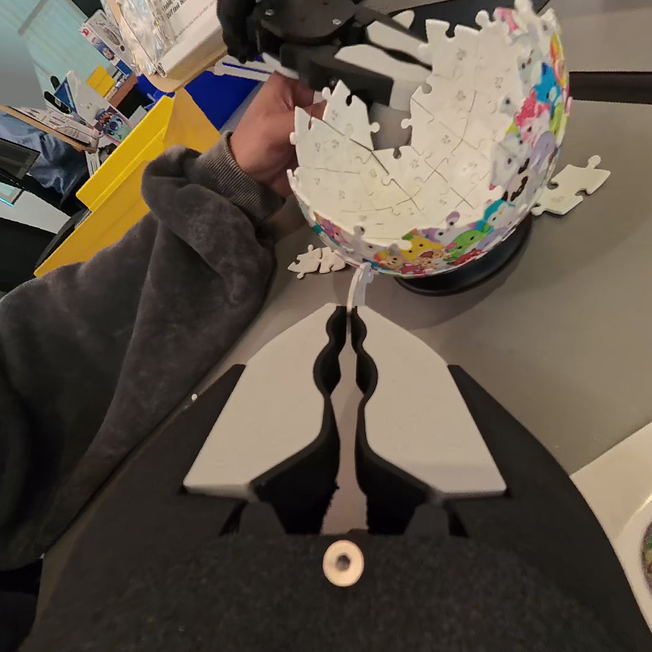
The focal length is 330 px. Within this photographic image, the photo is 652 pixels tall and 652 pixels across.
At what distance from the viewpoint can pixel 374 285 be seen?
0.24 metres

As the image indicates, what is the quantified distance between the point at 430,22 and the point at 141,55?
388 millimetres

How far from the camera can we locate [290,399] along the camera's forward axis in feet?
0.27

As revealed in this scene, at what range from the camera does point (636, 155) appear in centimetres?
16.6

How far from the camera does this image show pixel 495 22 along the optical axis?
0.449 feet

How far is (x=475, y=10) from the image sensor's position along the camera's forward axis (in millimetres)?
322

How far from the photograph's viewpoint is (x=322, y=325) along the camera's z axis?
0.11 meters

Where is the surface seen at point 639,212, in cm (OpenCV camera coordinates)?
(15.3, -5.5, 15.2)

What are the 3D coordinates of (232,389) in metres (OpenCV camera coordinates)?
(-0.024, 0.017, 0.086)

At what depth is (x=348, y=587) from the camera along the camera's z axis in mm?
46

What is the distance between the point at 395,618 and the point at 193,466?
0.04 m

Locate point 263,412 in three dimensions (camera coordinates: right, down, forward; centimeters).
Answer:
(-1.5, 2.1, 7.9)

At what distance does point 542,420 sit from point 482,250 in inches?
3.13

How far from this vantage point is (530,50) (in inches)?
4.38

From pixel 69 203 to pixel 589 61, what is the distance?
1.64 metres

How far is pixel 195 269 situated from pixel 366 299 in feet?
0.52

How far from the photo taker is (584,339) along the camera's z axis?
0.467ft

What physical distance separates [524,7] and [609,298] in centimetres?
12.1
